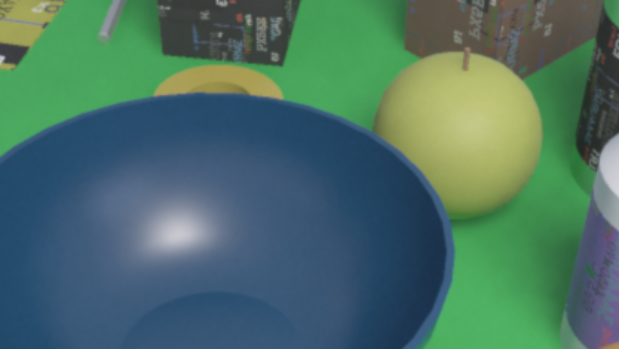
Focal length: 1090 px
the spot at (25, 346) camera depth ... 0.41 metres
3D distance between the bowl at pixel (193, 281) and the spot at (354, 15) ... 0.24 metres
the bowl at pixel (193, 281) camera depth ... 0.46 metres
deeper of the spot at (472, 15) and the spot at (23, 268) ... the spot at (472, 15)
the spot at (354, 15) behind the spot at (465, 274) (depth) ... 0.17 metres
